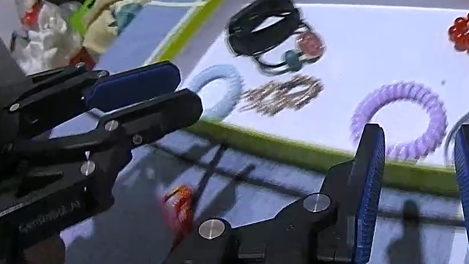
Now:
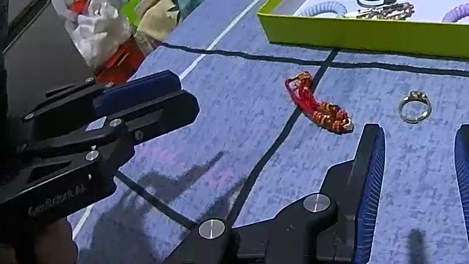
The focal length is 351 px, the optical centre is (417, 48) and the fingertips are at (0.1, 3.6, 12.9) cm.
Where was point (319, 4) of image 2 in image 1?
[210, 68]
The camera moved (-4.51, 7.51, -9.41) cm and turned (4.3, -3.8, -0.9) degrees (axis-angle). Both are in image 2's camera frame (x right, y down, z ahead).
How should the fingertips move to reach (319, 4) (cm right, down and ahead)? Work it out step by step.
Match in image 1: (210, 68)
Lens distortion: significant, but it mostly cancels in the depth
With the camera's turn undone = (210, 68) rotated by (-4.3, 3.8, 0.9) degrees = (239, 90)
Shift in y = 90 − 4 = 86 px
Pixels from centre = 90 − 48 = 42 px
Depth = (focal length × move down − pixels from centre × move ahead) ÷ shift = (351 × 7.51 − 42 × (-9.41)) ÷ 86 = (2636.01 − (-395.22)) ÷ 86 = 3031.23 ÷ 86 = 35.2 cm
Right of the camera ≈ -10.1 cm
Down from the camera ≈ -4.5 cm
From the fingertips = (right, down, depth) − fingertips = (-10.1, -4.5, 35.2) − (0.1, 3.6, 12.9) = (-10.2, -8.1, 22.3) cm
Would closing now pinch that exact spot? no
